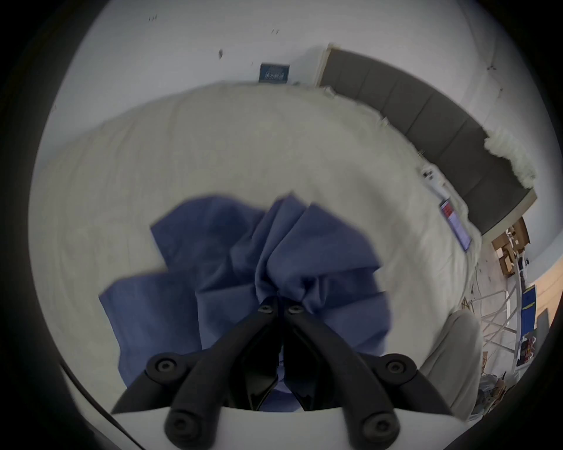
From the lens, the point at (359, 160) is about 338 mm away.
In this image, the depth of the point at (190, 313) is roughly 138 mm.
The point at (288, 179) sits 263 mm from the camera.
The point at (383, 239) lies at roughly 243 mm from the camera.
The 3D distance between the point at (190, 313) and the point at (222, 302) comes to 42 mm.
